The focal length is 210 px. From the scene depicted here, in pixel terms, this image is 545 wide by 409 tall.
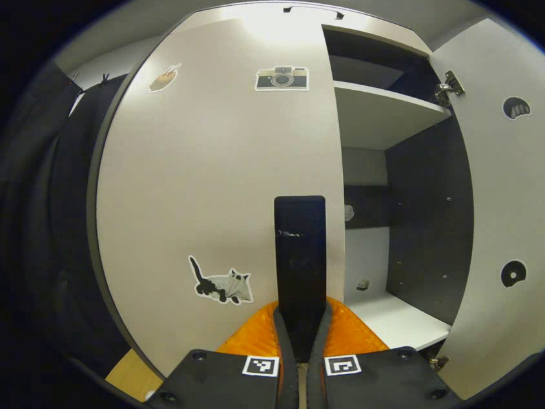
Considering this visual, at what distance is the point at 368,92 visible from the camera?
231 millimetres

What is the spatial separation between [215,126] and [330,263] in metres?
0.161

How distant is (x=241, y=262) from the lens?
0.513 ft

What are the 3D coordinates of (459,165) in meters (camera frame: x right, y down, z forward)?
(0.306, -0.076, 0.231)

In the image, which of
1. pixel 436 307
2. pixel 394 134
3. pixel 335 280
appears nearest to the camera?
pixel 335 280

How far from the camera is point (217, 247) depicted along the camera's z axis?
0.158 m

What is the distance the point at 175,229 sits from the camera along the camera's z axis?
0.159m

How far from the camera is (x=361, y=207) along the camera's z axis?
0.493 m

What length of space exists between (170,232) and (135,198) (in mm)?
53

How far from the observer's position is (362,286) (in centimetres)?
47.5

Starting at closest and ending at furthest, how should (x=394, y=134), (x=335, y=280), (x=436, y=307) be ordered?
(x=335, y=280)
(x=436, y=307)
(x=394, y=134)

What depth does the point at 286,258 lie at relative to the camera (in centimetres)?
12.0

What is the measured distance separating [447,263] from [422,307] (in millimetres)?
137

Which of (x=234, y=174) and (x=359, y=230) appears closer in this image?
(x=234, y=174)

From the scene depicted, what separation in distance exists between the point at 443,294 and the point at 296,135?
15.54 inches

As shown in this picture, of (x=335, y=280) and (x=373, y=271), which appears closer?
(x=335, y=280)

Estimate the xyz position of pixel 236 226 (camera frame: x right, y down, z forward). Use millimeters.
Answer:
(-28, 19, 158)

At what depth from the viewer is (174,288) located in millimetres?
158

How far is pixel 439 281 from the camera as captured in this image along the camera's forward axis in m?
0.267

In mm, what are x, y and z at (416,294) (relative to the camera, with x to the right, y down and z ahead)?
(309, 228, 332)

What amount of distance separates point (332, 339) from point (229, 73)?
26.0 centimetres

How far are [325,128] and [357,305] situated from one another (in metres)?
0.468
